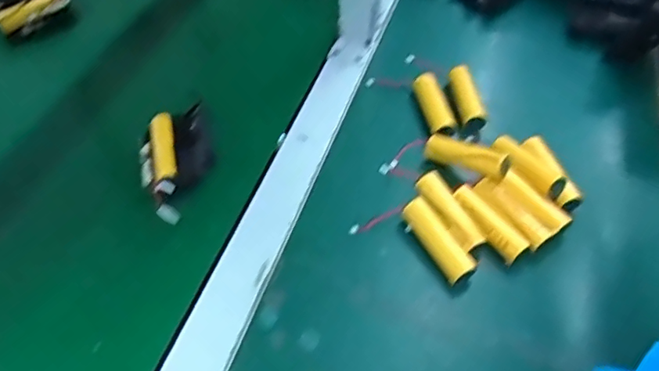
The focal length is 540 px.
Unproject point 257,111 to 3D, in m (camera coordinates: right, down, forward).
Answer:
(-0.131, -0.134, 0.984)

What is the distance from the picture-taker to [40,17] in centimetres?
59.3

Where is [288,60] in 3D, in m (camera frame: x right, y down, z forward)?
(-0.070, -0.212, 0.924)

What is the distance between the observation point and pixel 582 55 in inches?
24.54

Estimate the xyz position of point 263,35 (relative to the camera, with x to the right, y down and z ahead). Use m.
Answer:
(-0.113, -0.255, 0.928)

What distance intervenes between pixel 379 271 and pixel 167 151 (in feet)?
0.67

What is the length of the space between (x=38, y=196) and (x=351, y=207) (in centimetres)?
30.2

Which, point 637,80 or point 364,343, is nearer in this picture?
point 364,343

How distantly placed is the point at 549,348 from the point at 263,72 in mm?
703

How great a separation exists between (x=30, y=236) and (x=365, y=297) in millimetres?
325

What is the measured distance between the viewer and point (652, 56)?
589 mm

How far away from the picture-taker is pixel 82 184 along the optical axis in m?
0.54

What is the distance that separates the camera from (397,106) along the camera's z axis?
0.53 meters

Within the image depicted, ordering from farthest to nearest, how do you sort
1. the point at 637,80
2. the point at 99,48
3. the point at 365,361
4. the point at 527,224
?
the point at 99,48, the point at 637,80, the point at 527,224, the point at 365,361

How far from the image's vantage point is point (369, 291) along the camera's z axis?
0.41 metres

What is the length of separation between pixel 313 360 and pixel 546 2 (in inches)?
19.31

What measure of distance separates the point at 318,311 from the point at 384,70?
26.9cm

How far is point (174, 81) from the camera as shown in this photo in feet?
3.27

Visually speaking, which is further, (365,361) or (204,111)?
(204,111)

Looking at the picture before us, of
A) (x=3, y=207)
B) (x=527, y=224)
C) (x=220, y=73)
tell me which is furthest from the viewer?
(x=220, y=73)

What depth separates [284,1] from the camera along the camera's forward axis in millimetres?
892

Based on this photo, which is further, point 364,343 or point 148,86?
point 148,86

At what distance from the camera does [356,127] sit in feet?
1.68
